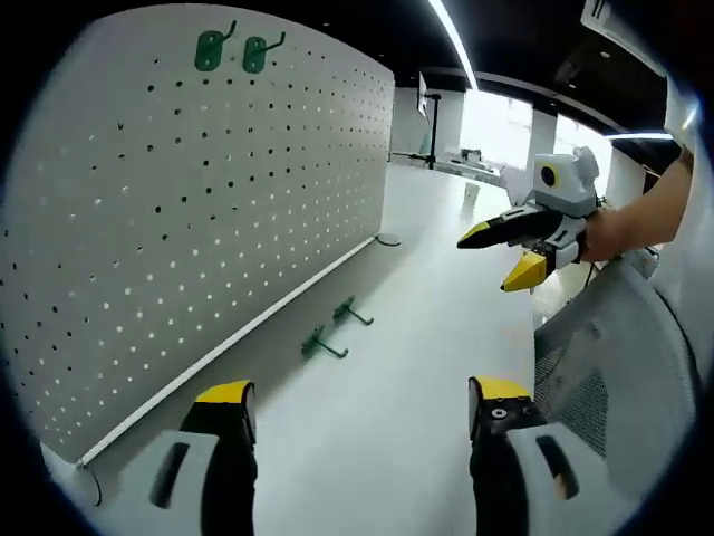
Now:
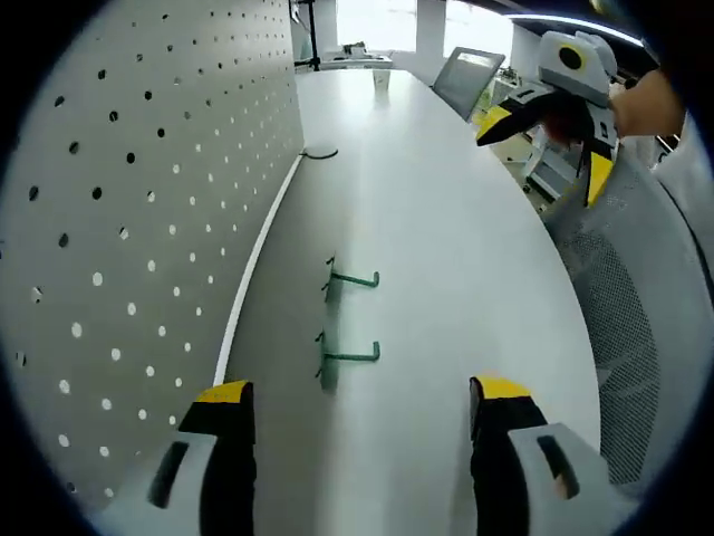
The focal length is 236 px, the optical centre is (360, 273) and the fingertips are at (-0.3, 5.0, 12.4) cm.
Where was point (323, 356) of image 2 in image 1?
[313, 339]
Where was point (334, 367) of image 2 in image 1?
[315, 348]
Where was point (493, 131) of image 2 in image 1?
[472, 239]
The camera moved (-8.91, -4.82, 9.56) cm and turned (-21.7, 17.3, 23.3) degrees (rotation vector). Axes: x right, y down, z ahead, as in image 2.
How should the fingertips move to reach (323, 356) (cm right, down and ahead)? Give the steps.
In image 1: (313, 339)
Lens distortion: small
Without the rotation = (313, 339) rotated by (21.7, -17.3, -23.3) degrees = (252, 280)
Disparity in y = 280 - 356 = -76 px
Pixels from centre = 280 - 273 = 7 px
Depth = (focal length × move down - pixels from centre × move ahead) / disparity = (236 × (-4.82) - 7 × 9.56) / (-76) = (-1137.52 - 66.92) / (-76) = -1204.44 / (-76) = 15.8 cm
Right of the camera ≈ -2.6 cm
Down from the camera ≈ 5.9 cm
Offset = (right, down, depth) - fingertips = (-2.6, 5.9, 15.8) - (-0.3, 5.0, 12.4) = (-2.3, 0.9, 3.4) cm
If I closed now, would that point be between the fingertips? no
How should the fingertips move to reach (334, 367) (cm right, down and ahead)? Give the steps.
In image 1: (315, 348)
Lens distortion: small
Without the rotation = (315, 348) rotated by (21.7, -17.3, -23.3) degrees = (259, 287)
Disparity in y = 287 - 367 = -80 px
Pixels from centre = 287 - 273 = 14 px
Depth = (focal length × move down - pixels from centre × move ahead) / disparity = (236 × (-4.82) - 14 × 9.56) / (-80) = (-1137.52 - 133.84) / (-80) = -1271.36 / (-80) = 15.9 cm
Right of the camera ≈ -1.9 cm
Down from the camera ≈ 6.8 cm
Offset = (right, down, depth) - fingertips = (-1.9, 6.8, 15.9) - (-0.3, 5.0, 12.4) = (-1.6, 1.8, 3.5) cm
If I closed now, would that point be between the fingertips? no
